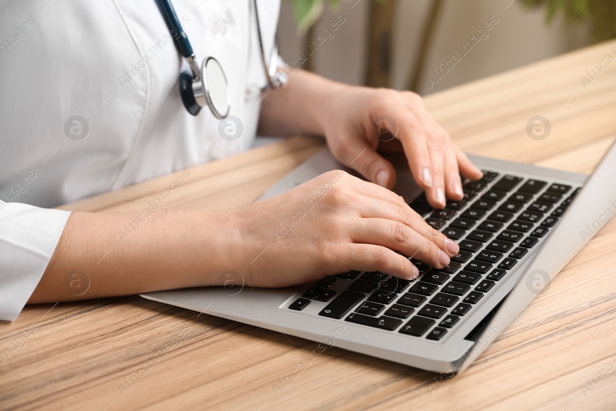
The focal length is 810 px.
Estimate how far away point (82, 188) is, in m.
0.711
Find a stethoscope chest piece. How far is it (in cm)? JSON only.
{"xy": [206, 90], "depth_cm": 67.7}
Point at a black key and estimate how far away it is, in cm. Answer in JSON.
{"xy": [374, 321], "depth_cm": 50.7}
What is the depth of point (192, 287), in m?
0.568
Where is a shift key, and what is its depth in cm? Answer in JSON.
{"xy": [342, 304], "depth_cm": 52.7}
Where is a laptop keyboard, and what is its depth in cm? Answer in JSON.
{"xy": [468, 274], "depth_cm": 54.5}
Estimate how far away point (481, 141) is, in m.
0.776
